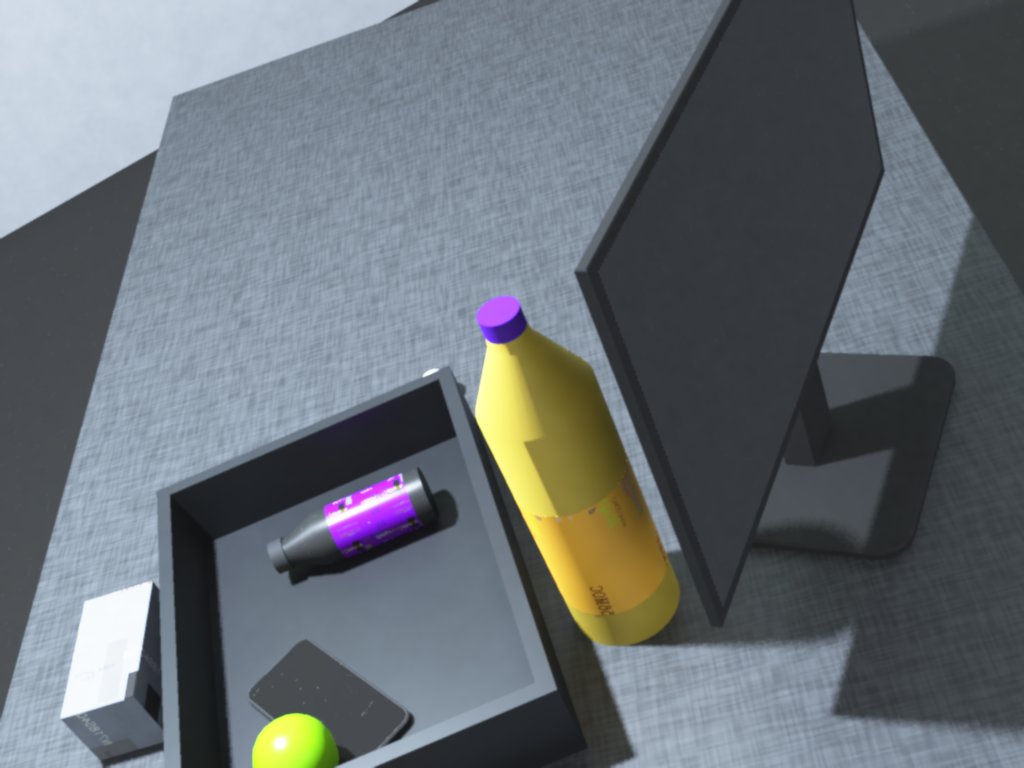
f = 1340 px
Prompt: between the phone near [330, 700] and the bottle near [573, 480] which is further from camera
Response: The phone

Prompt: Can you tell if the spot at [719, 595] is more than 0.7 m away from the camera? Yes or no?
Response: Yes

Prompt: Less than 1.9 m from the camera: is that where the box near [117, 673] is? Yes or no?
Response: Yes

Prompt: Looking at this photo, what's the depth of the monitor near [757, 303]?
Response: 0.94 m

